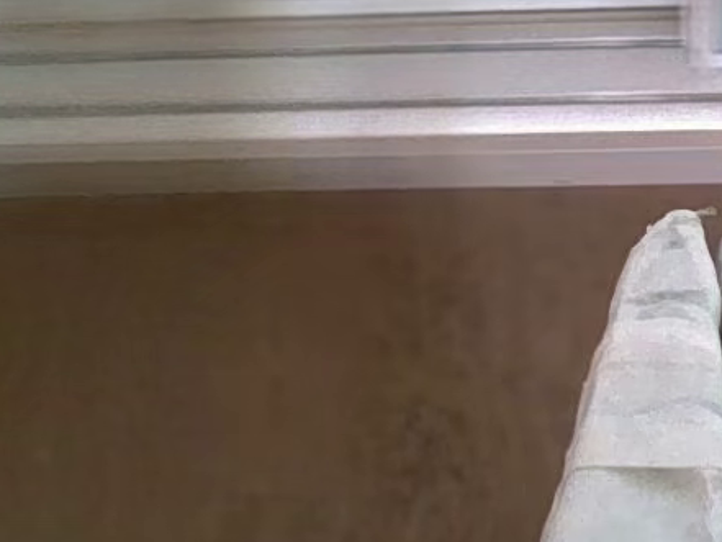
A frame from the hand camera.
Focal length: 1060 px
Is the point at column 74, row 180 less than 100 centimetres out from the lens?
yes
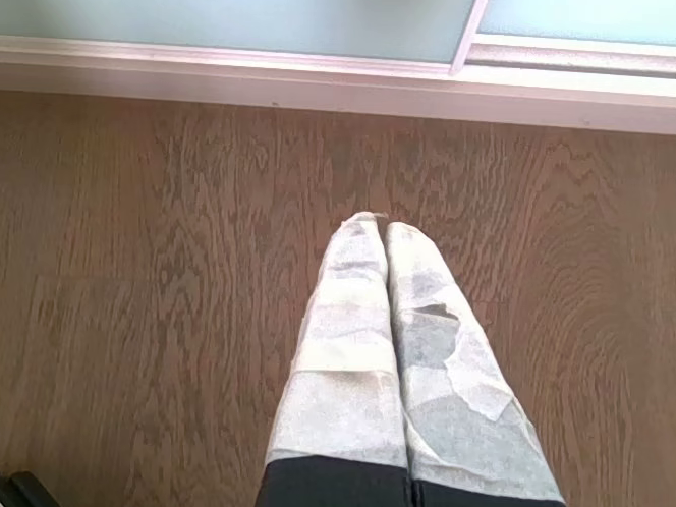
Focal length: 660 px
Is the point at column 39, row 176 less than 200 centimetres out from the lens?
yes
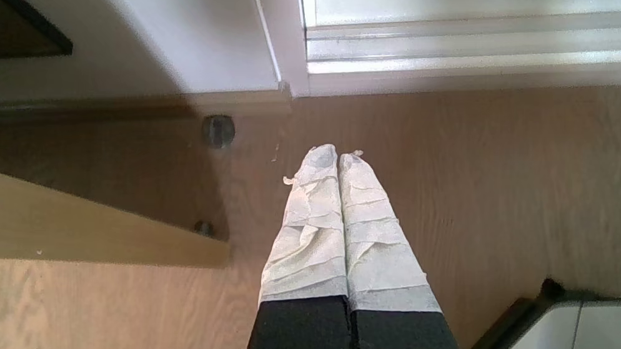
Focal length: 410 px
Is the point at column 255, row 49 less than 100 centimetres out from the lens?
yes
